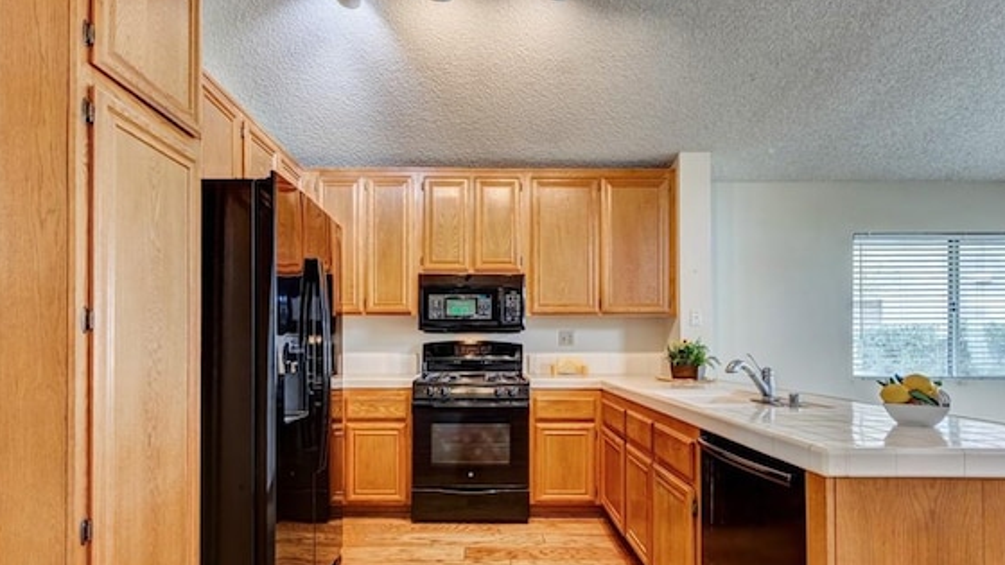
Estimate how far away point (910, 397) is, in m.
1.506
